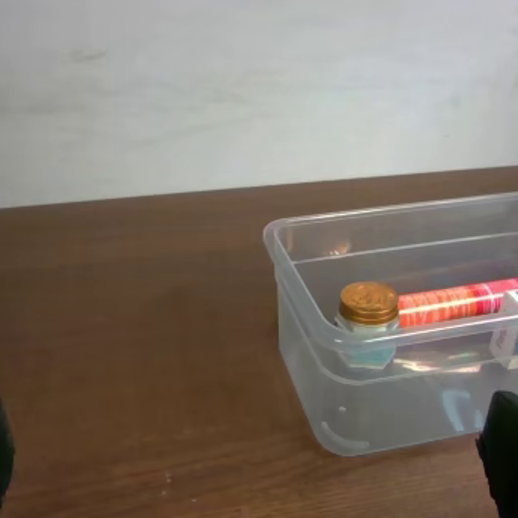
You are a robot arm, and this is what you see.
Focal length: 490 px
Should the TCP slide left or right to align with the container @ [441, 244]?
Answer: Right
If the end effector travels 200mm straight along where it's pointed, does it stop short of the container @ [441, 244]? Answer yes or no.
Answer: Yes
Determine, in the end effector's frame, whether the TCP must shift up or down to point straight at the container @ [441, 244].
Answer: Down
